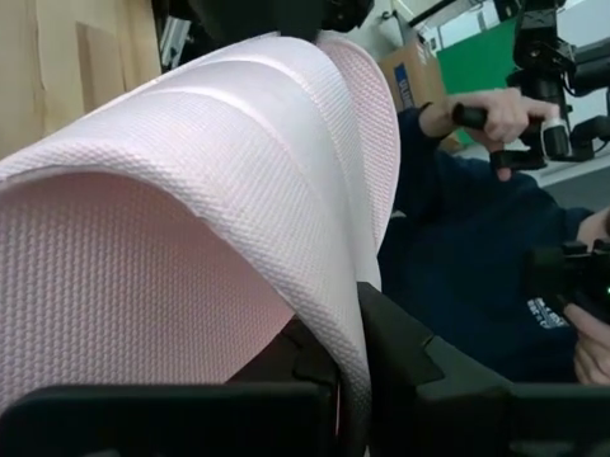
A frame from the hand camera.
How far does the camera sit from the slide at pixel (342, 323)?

7.4 cm

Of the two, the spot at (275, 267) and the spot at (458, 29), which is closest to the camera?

The spot at (275, 267)

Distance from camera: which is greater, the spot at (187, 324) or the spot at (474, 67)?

The spot at (474, 67)

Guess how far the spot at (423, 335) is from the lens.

7.3 cm

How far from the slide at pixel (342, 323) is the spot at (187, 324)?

7.6 cm

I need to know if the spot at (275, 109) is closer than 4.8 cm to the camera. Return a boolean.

False

